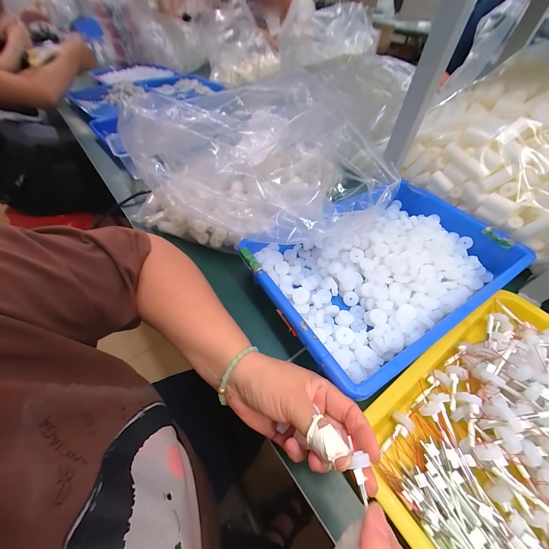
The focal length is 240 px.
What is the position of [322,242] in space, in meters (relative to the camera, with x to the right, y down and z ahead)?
(0.082, -0.055, 0.404)

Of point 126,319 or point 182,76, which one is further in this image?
point 182,76

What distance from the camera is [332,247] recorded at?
385 millimetres

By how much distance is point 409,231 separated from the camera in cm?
38.1

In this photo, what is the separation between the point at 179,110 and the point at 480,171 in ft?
1.516

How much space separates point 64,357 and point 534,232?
1.956 ft

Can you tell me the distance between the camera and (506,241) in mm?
363

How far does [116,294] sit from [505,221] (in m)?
0.576

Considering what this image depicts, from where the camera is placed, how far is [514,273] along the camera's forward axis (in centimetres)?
32.2

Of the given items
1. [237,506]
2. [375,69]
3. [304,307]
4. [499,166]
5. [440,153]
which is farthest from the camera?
[375,69]

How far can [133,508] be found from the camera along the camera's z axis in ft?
0.585

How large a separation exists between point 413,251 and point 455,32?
27.9 cm

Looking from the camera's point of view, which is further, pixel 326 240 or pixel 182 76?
pixel 182 76

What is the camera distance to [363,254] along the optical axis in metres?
0.368

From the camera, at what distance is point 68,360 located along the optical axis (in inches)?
8.17

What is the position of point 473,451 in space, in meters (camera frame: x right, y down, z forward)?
(0.188, 0.168, 0.224)

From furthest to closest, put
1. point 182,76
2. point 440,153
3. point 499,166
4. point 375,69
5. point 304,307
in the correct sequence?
point 182,76 → point 375,69 → point 440,153 → point 499,166 → point 304,307

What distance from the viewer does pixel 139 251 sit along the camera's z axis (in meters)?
0.287

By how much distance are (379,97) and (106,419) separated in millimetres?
751

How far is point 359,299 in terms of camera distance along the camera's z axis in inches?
13.64

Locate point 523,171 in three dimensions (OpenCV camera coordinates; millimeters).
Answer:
(354, -146, 336)

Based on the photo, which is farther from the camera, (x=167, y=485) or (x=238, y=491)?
(x=238, y=491)

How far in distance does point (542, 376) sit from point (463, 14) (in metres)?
0.421
